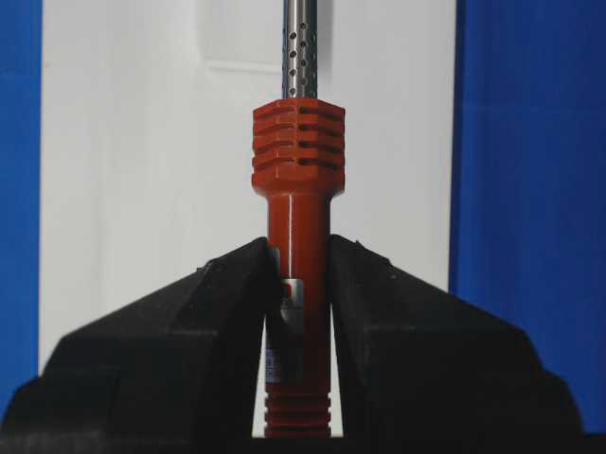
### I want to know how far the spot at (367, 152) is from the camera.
The estimated depth of the spot at (367, 152) from the camera is 35.4 centimetres.

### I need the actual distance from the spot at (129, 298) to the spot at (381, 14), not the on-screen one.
The spot at (129, 298) and the spot at (381, 14) sit about 21.5 centimetres from each other.

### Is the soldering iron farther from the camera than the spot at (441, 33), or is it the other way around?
Ranking the soldering iron and the spot at (441, 33) by depth, the farther comes out as the spot at (441, 33).

